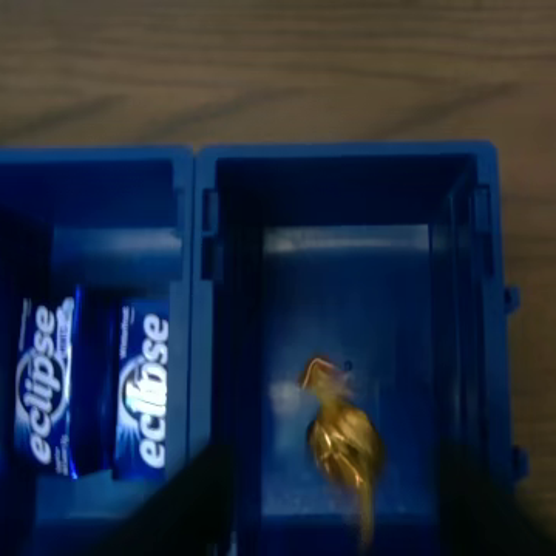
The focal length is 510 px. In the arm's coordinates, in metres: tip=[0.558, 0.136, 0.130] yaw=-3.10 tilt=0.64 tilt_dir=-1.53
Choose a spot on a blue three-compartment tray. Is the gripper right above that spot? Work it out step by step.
Blue three-compartment tray: pixel (315, 247)
Going straight down, the gripper lands at: (339, 393)
Gap right in the picture ≈ -0.013 m
Gap up in the picture ≈ 0.068 m
Picture right, in the arm's axes = (cos(yaw), sin(yaw)) = (cos(-3.10), sin(-3.10)) = (-0.999, -0.042)
Picture up, in the arm's axes = (-sin(yaw), cos(yaw)) = (0.042, -0.999)
Move = gap right × picture right + gap up × picture up = -0.013 × (-0.999, -0.042) + 0.068 × (0.042, -0.999) = (0.016, -0.067) m
Goal = tip + move = (0.558, 0.136) + (0.016, -0.067) = (0.574, 0.069) m
Length of the move = √(0.016² + (-0.067)²) = 0.069 m
Lined up (within 0.02 m)? 0.069 ≥ 0.02, so no
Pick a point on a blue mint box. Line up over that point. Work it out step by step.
Blue mint box: pixel (144, 314)
Going straight down, the gripper lands at: (339, 393)
Gap right in the picture ≈ -0.083 m
Gap up in the picture ≈ 0.031 m
Picture right, in the arm's axes = (cos(yaw), sin(yaw)) = (cos(-3.10), sin(-3.10)) = (-0.999, -0.042)
Picture up, in the arm's axes = (-sin(yaw), cos(yaw)) = (0.042, -0.999)
Move = gap right × picture right + gap up × picture up = -0.083 × (-0.999, -0.042) + 0.031 × (0.042, -0.999) = (0.084, -0.027) m
Goal = tip + move = (0.558, 0.136) + (0.084, -0.027) = (0.642, 0.109) m
Length of the move = √(0.084² + (-0.027)²) = 0.088 m
Lined up already (within 0.02 m)? 0.088 ≥ 0.02, so no
